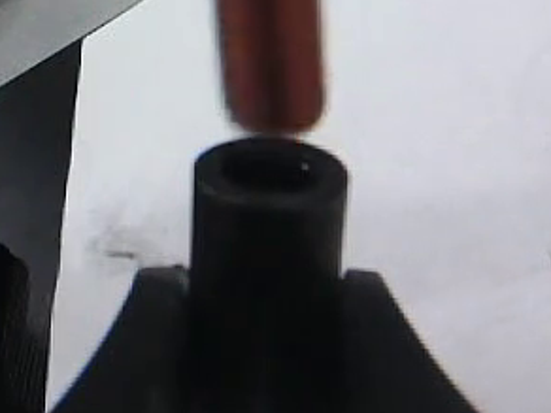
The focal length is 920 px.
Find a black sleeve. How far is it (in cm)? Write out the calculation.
Location: (268, 251)
Endpoints: (186, 295), (339, 303)
Apparent size = sqrt((339 - 186)^2 + (303 - 295)^2) = 153 px
Real size: about 1.8 cm
Depth = focal length * real size / apparent size = 920 * 1.8 / 153 = 10.8 cm
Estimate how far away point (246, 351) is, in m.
0.104
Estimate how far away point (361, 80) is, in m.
0.457
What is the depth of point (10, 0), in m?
2.397
